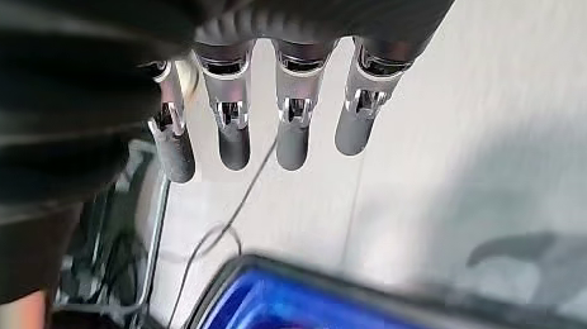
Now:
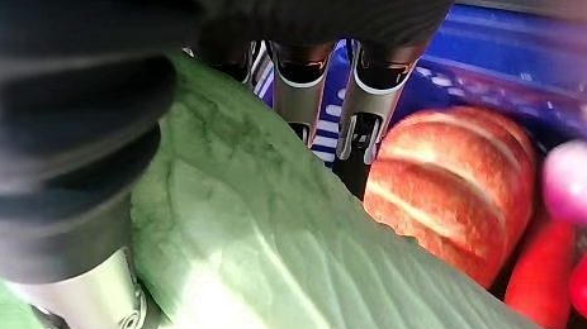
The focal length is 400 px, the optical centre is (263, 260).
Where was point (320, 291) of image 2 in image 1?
out of view
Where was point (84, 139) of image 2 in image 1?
on the gripper
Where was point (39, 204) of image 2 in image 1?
on the gripper
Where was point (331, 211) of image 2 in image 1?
out of view
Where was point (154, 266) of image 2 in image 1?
out of view
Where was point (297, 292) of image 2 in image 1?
out of view
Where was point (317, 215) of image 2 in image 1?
out of view
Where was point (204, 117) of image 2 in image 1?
out of view
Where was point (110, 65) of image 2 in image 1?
on the gripper
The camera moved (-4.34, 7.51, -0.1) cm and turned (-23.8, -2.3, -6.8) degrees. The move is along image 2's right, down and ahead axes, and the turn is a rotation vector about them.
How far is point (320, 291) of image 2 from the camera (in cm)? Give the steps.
In image 1: out of view, so can't triangulate
Estimated depth ~ 9.9 cm
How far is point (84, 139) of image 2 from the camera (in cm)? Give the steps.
In image 1: it moves with the camera, so can't triangulate
Estimated depth ~ 5.0 cm
